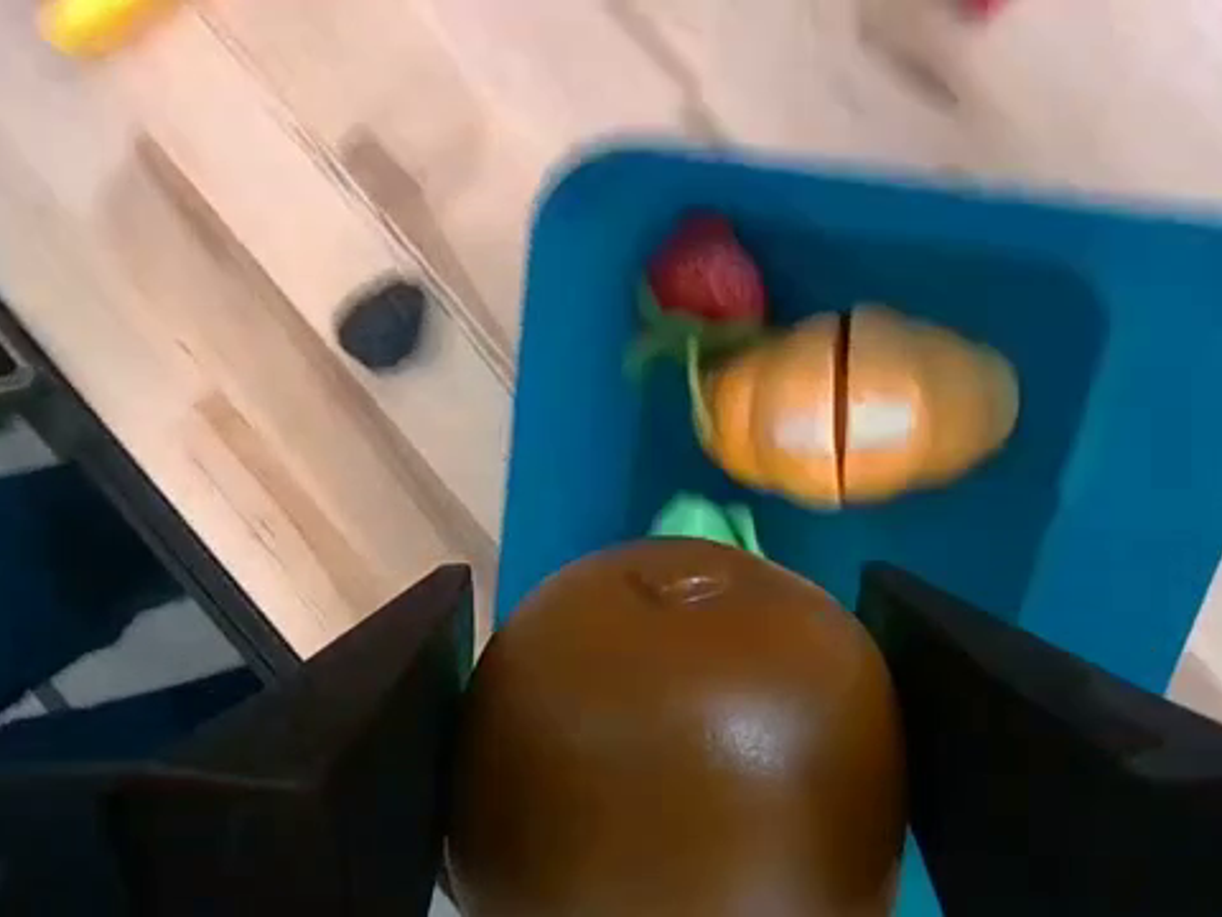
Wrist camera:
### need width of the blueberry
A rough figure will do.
roughly 27 mm

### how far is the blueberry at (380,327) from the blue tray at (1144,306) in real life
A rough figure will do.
roughly 186 mm

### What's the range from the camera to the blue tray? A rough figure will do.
roughly 180 mm

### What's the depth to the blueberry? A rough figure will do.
roughly 227 mm

